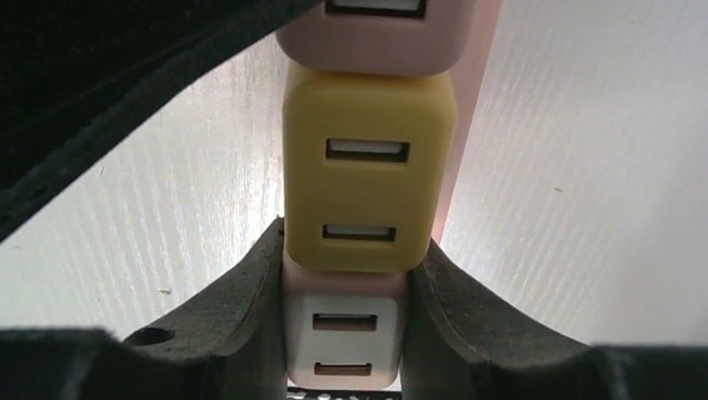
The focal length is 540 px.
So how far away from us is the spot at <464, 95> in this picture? 15.5 cm, roughly.
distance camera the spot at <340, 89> Maybe 7.5 cm.
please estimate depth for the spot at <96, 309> That's 22.1 cm.
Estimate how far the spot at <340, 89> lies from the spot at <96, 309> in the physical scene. 18.9 cm or so.
